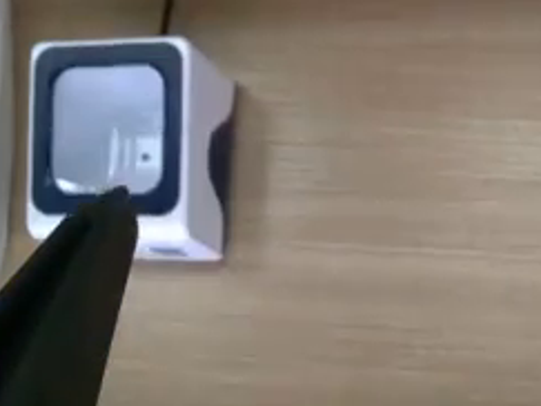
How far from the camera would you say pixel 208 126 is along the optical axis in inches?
16.08

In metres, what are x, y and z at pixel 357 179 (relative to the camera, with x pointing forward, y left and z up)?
(0.416, -0.050, 0.013)

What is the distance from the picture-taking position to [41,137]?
0.411 metres

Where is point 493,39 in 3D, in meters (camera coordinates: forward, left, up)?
(0.410, -0.127, 0.094)

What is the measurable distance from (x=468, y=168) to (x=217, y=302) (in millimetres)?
162

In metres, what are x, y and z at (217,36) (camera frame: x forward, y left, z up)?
(0.464, 0.031, 0.102)

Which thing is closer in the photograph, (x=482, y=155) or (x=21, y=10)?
(x=482, y=155)

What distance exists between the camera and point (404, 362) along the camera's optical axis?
0.384m

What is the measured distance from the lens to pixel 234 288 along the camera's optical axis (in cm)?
42.3

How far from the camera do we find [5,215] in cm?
47.3

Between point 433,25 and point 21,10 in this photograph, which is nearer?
point 433,25

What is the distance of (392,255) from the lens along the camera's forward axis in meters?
0.399

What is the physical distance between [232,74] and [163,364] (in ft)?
0.582

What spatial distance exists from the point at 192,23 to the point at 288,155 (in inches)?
4.30

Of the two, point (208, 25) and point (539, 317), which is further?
point (208, 25)

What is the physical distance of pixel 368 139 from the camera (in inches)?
16.49

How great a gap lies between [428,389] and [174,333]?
149 mm

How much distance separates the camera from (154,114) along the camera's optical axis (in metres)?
0.392

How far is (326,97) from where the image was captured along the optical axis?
43.3cm

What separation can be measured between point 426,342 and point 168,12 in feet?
0.833

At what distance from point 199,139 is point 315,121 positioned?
73 millimetres
